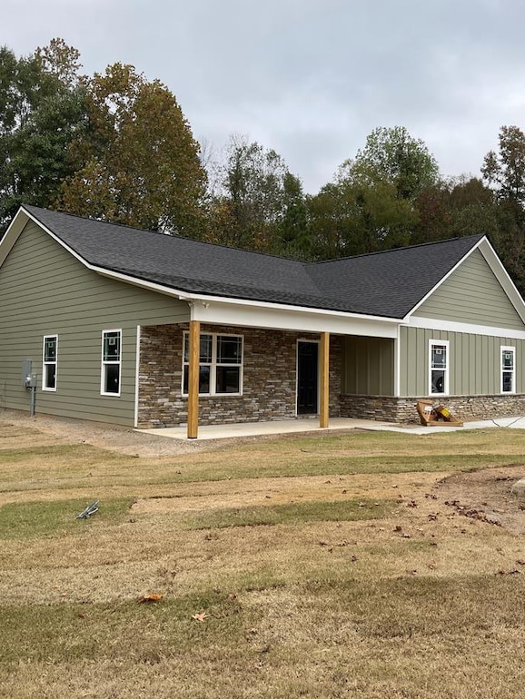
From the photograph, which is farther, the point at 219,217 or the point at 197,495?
the point at 219,217

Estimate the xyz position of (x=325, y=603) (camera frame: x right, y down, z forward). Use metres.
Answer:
(0.39, 1.58, 3.94)

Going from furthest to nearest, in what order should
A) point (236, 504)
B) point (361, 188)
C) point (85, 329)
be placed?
point (361, 188), point (85, 329), point (236, 504)

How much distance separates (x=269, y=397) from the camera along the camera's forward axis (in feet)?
52.4

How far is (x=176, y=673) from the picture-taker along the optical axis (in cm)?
311

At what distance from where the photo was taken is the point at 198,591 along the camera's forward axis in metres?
4.12

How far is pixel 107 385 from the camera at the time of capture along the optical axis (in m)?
14.2

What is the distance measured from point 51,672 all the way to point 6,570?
5.30 feet

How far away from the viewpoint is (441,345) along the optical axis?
1768 cm

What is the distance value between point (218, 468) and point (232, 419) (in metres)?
6.29

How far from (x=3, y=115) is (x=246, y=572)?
113ft

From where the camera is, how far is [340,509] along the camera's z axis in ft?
20.6

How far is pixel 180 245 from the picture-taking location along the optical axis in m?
17.8

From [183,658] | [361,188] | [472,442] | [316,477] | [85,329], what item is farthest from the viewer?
[361,188]

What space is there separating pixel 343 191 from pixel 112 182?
1822 cm

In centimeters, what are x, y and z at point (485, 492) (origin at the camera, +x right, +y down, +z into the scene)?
(254, 163, 716)

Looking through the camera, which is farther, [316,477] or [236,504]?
[316,477]

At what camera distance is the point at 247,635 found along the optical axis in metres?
3.52

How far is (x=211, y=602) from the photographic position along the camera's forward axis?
13.0 feet

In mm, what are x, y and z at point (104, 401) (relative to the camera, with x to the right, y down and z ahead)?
(-3524, 1166, 14107)

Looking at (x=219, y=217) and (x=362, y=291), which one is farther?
(x=219, y=217)

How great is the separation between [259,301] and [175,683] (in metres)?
9.73

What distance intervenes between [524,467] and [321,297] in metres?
8.99
